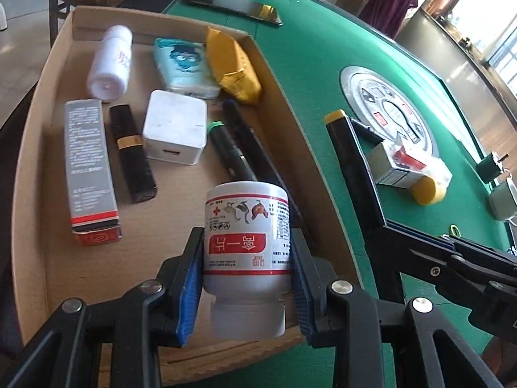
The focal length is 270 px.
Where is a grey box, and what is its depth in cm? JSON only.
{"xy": [88, 169], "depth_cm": 13.9}
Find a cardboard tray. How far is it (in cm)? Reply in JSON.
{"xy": [35, 138], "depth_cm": 13.8}
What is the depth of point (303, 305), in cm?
7.9
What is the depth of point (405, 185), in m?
0.30
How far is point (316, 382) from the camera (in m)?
0.15
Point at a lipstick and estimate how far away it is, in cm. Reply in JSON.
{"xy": [131, 151], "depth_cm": 16.8}
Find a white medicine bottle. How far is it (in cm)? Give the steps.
Position in the image: (247, 240)
Edges: (203, 260), (289, 260)
Size in the image = 289 - 203 = 86 px
True size ~ 3.2 cm
Distance = focal length * true size / size in the image = 270 * 3.2 / 86 = 10.0 cm
